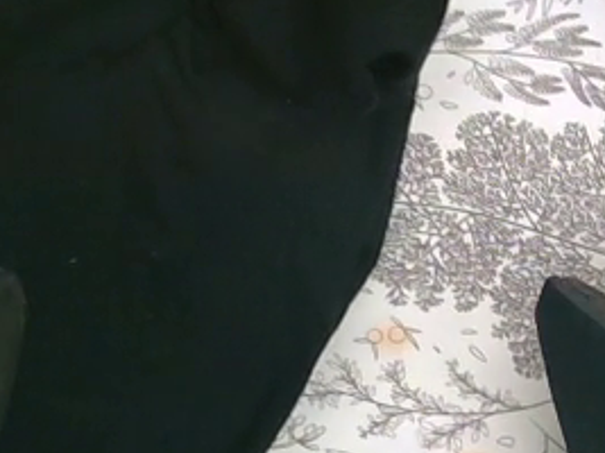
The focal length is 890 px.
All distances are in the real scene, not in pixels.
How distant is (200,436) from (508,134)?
0.166 meters

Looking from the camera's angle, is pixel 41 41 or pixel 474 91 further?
pixel 474 91

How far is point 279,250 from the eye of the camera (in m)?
0.338

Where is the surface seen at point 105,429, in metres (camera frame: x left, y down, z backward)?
(0.077, 0.078, -0.347)

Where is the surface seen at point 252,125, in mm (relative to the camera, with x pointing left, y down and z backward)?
(18, -37, -327)

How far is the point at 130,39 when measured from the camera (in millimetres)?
322

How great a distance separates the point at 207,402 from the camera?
34.2 cm

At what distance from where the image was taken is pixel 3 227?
0.338m

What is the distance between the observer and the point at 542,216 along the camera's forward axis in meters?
0.351

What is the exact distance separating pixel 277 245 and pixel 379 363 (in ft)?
0.221

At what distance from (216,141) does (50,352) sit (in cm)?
10.5

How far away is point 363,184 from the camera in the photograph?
0.333 meters

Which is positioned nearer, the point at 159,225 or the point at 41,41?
the point at 41,41

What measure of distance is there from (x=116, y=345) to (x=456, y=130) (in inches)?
6.12

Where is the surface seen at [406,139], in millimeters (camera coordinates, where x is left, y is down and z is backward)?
(-40, -34, -341)

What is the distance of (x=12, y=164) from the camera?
1.092 ft

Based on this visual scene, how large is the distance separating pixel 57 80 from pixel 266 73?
78 mm

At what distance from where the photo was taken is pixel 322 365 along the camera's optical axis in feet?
1.191

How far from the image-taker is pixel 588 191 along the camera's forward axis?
0.349 m
